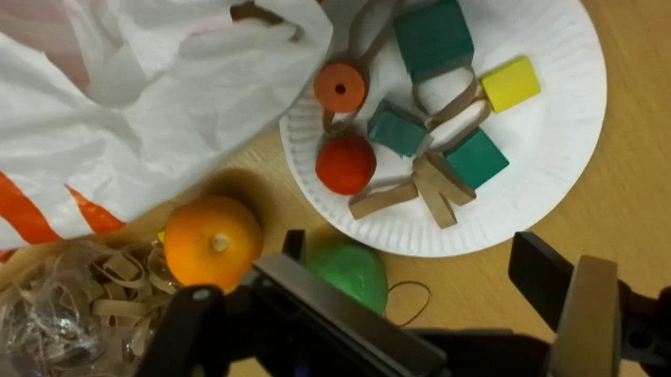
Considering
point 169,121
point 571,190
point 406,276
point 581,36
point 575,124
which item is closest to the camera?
point 169,121

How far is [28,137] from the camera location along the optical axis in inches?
7.83

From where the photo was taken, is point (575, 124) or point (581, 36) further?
point (575, 124)

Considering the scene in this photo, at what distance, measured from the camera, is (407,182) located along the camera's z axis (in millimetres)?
302

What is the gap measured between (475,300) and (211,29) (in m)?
0.31

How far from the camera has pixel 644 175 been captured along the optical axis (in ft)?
0.95

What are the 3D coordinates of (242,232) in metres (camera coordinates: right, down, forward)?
(-0.072, 0.032, 0.293)

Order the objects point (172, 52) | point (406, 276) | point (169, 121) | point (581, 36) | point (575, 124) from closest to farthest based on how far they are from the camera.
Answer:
point (169, 121) → point (172, 52) → point (581, 36) → point (575, 124) → point (406, 276)

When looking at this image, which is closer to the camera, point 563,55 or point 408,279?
point 563,55

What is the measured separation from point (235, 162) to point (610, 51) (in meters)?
0.28

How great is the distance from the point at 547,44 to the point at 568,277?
0.637 ft

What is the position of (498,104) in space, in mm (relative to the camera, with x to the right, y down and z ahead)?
(112, -60, 268)

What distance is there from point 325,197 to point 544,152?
0.17 metres

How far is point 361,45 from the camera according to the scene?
265mm

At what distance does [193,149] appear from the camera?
0.20 metres

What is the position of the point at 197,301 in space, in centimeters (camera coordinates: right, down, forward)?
(-3.5, 2.8, 9.8)

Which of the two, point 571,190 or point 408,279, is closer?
point 571,190

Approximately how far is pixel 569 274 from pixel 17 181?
0.858ft

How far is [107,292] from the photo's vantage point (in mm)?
337

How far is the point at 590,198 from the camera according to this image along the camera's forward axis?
30.1 centimetres

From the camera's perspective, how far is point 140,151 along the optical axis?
20.3 cm

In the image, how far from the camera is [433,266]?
1.118 feet

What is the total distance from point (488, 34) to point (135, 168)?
0.772 ft
